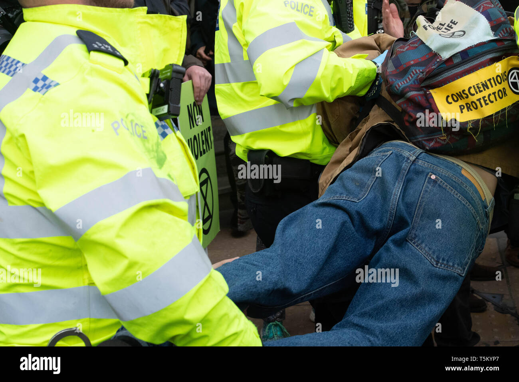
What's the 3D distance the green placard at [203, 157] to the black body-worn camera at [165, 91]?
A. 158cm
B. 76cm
B.
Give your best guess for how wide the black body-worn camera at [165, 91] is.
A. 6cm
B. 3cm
A.
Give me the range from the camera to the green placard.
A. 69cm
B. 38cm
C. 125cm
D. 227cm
D.
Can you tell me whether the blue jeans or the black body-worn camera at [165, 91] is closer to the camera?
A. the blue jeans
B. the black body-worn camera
B.
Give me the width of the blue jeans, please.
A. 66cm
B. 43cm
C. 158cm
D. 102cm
B.
